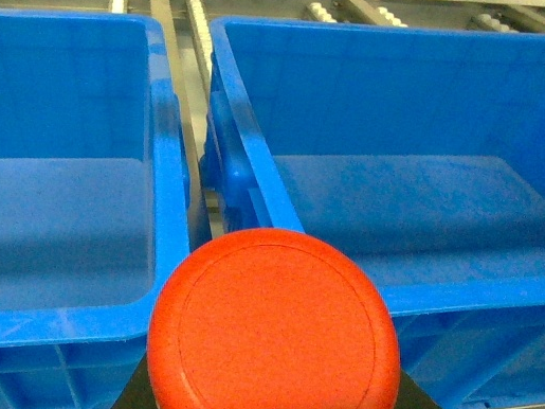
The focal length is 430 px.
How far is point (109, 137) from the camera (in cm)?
45.3
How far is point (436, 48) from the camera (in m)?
0.440
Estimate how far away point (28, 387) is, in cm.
18.4
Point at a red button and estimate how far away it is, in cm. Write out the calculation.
Pixel: (273, 344)
Edges: (147, 343), (397, 343)
Span in the image = 397 − 147 = 250 px
True span ≈ 3.7 cm
Depth = focal length × true span ÷ span in the image = 430 × 3.7 ÷ 250 = 6.4 cm
